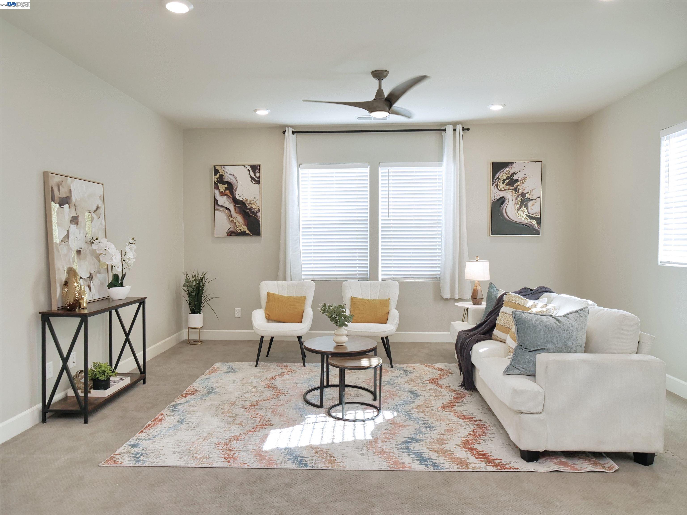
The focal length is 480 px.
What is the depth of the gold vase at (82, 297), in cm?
370.7
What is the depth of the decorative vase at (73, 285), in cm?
348.5
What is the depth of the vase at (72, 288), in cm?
348.5
